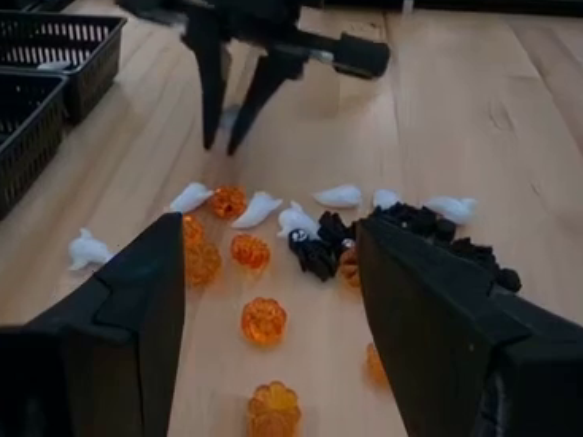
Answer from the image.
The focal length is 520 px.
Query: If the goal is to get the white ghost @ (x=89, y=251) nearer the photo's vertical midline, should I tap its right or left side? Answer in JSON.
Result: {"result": "left"}
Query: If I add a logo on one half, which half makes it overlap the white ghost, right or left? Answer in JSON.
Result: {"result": "left"}
